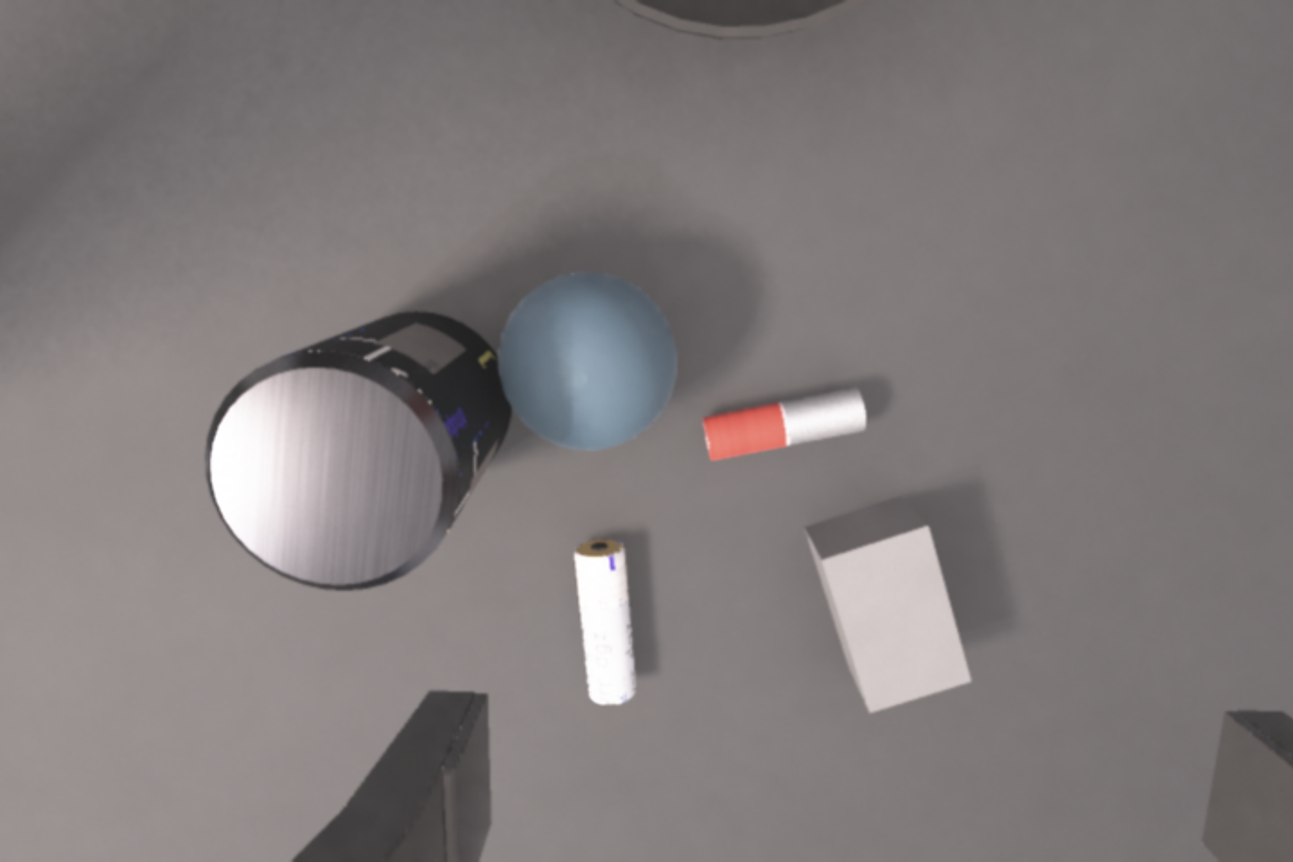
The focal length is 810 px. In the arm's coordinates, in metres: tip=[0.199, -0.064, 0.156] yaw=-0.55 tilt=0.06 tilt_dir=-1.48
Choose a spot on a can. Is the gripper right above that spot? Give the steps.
Can: pixel (358, 449)
Where the gripper would land: (703, 381)
Gap right in the picture ≈ -0.107 m
Gap up in the picture ≈ 0.001 m
Picture right, in the arm's axes = (cos(yaw), sin(yaw)) = (cos(-0.55), sin(-0.55)) = (0.853, -0.523)
Picture up, in the arm's axes = (-sin(yaw), cos(yaw)) = (0.523, 0.853)
Move = gap right × picture right + gap up × picture up = -0.107 × (0.853, -0.523) + 0.001 × (0.523, 0.853) = (-0.091, 0.057) m
Goal = tip + move = (0.199, -0.064) + (-0.091, 0.057) = (0.108, -0.007) m
Distance to move = √((-0.091)² + 0.057²) = 0.107 m
Lined up (within 0.02 m)? 0.107 ≥ 0.02, so no
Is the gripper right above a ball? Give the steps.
Ball: pixel (588, 361)
Where the gripper would land: (703, 381)
Gap right in the picture ≈ -0.045 m
Gap up in the picture ≈ 0.019 m
Picture right, in the arm's axes = (cos(yaw), sin(yaw)) = (cos(-0.55), sin(-0.55)) = (0.853, -0.523)
Picture up, in the arm's axes = (-sin(yaw), cos(yaw)) = (0.523, 0.853)
Move = gap right × picture right + gap up × picture up = -0.045 × (0.853, -0.523) + 0.019 × (0.523, 0.853) = (-0.028, 0.040) m
Goal = tip + move = (0.199, -0.064) + (-0.028, 0.040) = (0.171, -0.024) m
Distance to move = √((-0.028)² + 0.040²) = 0.049 m
Lined up (within 0.02 m)? 0.049 ≥ 0.02, so no
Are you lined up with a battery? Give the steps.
Battery: pixel (785, 422)
Where the gripper would land: (703, 381)
Gap right in the picture ≈ 0.032 m
Gap up in the picture ≈ -0.013 m
Picture right, in the arm's axes = (cos(yaw), sin(yaw)) = (cos(-0.55), sin(-0.55)) = (0.853, -0.523)
Picture up, in the arm's axes = (-sin(yaw), cos(yaw)) = (0.523, 0.853)
Move = gap right × picture right + gap up × picture up = 0.032 × (0.853, -0.523) + (-0.013) × (0.523, 0.853) = (0.020, -0.028) m
Goal = tip + move = (0.199, -0.064) + (0.020, -0.028) = (0.219, -0.092) m
Distance to move = √(0.020² + (-0.028)²) = 0.034 m
Lined up (within 0.02 m)? 0.034 ≥ 0.02, so no
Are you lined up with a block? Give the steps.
Block: pixel (889, 602)
Where the gripper would land: (703, 381)
Gap right in the picture ≈ 0.075 m
Gap up in the picture ≈ -0.084 m
Picture right, in the arm's axes = (cos(yaw), sin(yaw)) = (cos(-0.55), sin(-0.55)) = (0.853, -0.523)
Picture up, in the arm's axes = (-sin(yaw), cos(yaw)) = (0.523, 0.853)
Move = gap right × picture right + gap up × picture up = 0.075 × (0.853, -0.523) + (-0.084) × (0.523, 0.853) = (0.020, -0.111) m
Goal = tip + move = (0.199, -0.064) + (0.020, -0.111) = (0.219, -0.175) m
Distance to move = √(0.020² + (-0.111)²) = 0.113 m
Lined up (within 0.02 m)? 0.113 ≥ 0.02, so no
